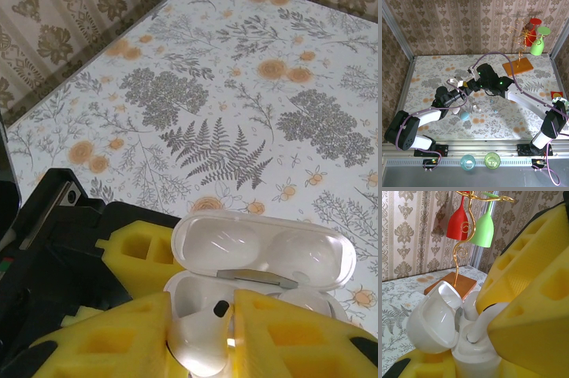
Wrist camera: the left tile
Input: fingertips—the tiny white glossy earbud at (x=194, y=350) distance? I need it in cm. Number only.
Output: 1.5
